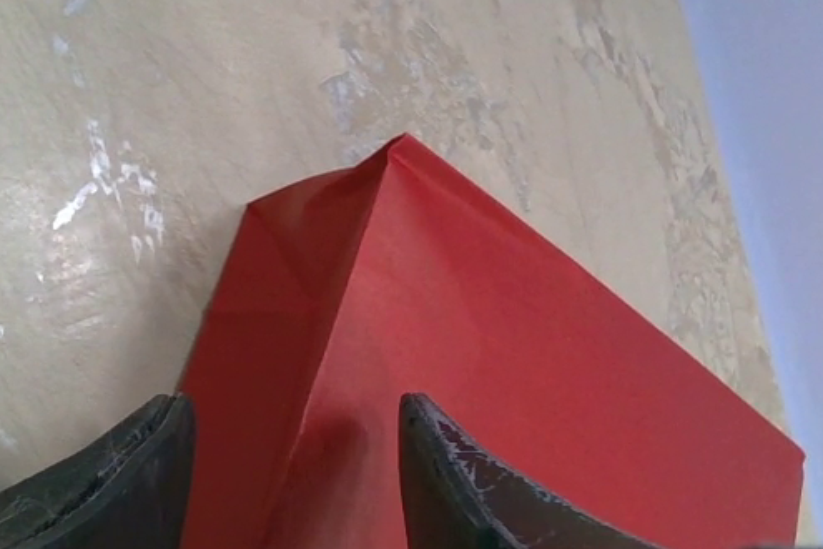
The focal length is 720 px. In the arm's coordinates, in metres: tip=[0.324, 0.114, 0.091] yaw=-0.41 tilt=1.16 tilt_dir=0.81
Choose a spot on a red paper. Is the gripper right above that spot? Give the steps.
Red paper: at (394, 291)
Where the gripper would land: (280, 406)
Gap right in the picture ≈ 0.030 m
Gap up in the picture ≈ 0.028 m
Picture right, in the arm's axes = (cos(yaw), sin(yaw)) = (cos(-0.41), sin(-0.41)) = (0.917, -0.399)
Picture up, in the arm's axes = (-sin(yaw), cos(yaw)) = (0.399, 0.917)
Move = gap right × picture right + gap up × picture up = 0.030 × (0.917, -0.399) + 0.028 × (0.399, 0.917) = (0.039, 0.014) m
New position = tip + move = (0.324, 0.114) + (0.039, 0.014) = (0.363, 0.128) m
Distance to move = √(0.039² + 0.014²) = 0.041 m
Lined up (within 0.02 m)? 0.041 ≥ 0.02, so no
